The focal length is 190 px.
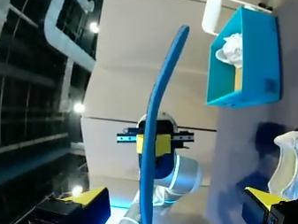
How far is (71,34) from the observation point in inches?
197.59

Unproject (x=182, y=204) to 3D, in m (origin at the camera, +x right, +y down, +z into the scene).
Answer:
(0.386, 1.129, 2.063)

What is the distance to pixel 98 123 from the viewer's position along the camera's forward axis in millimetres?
1863

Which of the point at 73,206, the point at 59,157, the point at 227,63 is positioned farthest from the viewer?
the point at 59,157

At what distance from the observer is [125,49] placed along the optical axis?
1.967 meters

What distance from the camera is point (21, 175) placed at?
150.00 inches

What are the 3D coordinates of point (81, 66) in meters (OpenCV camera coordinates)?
(-2.234, -1.479, 5.737)

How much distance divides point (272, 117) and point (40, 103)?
5.506 metres

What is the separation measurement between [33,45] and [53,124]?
2504 millimetres

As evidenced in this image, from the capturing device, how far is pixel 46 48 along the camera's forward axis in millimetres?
4538

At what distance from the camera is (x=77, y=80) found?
5813 millimetres

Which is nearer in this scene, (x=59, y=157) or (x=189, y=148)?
(x=189, y=148)

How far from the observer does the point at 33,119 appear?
14.527 feet

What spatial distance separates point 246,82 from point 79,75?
6031 mm

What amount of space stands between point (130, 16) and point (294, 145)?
201.7 cm

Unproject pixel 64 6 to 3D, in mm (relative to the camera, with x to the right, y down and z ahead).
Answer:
(-2510, -2997, 4343)

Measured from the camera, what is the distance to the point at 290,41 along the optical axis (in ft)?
1.334

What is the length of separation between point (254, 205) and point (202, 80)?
198.7 cm

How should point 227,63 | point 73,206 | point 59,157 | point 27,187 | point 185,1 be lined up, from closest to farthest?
point 73,206 < point 227,63 < point 185,1 < point 27,187 < point 59,157

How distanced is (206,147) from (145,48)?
48.92 inches

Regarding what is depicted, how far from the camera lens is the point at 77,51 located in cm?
533.7

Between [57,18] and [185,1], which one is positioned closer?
[185,1]

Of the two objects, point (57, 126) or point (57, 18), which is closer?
point (57, 18)
